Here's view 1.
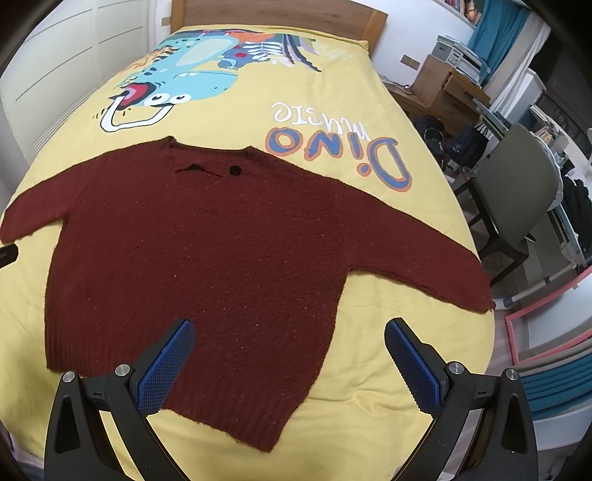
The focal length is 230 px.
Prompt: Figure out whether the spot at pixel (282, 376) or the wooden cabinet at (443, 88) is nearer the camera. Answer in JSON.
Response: {"estimate": "spot at pixel (282, 376)"}

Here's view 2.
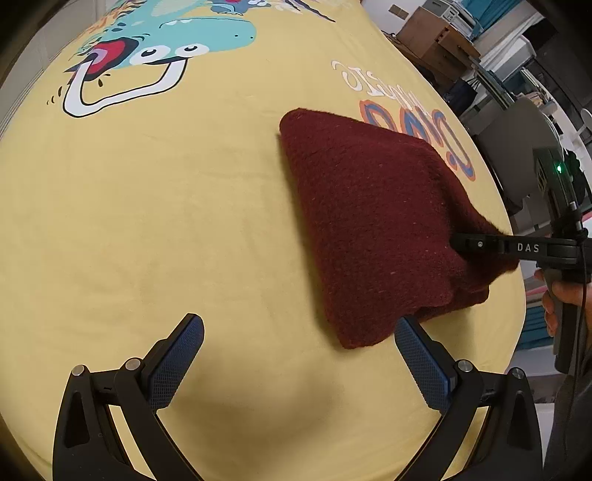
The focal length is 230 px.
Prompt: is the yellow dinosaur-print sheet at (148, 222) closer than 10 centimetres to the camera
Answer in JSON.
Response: {"estimate": false}

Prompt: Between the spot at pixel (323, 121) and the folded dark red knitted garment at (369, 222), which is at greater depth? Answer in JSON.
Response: {"estimate": "spot at pixel (323, 121)"}

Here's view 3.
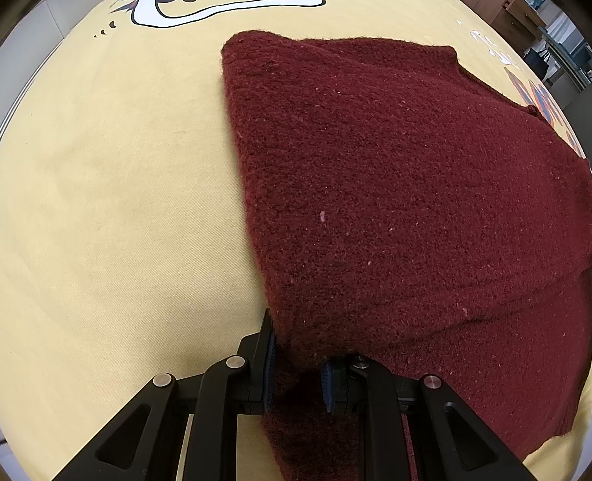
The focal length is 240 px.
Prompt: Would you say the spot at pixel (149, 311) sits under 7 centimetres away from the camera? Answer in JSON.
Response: {"estimate": false}

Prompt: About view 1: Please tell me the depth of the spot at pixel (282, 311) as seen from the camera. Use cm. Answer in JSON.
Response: {"estimate_cm": 29.7}

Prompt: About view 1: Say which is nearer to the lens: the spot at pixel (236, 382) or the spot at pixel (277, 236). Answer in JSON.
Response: {"estimate": "spot at pixel (236, 382)"}

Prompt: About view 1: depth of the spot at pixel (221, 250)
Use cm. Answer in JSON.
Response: {"estimate_cm": 31.6}

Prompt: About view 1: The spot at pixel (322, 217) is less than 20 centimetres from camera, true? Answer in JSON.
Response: {"estimate": false}

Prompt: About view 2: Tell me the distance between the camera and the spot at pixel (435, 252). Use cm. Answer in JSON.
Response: {"estimate_cm": 20.7}

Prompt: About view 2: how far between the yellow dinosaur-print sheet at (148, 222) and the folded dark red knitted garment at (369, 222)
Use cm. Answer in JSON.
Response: {"estimate_cm": 21.2}

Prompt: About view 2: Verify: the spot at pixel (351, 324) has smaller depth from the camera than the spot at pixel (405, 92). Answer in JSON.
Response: {"estimate": true}

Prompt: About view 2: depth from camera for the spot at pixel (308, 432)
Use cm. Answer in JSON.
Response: {"estimate_cm": 17.8}

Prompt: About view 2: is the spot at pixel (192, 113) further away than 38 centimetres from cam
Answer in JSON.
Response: {"estimate": false}

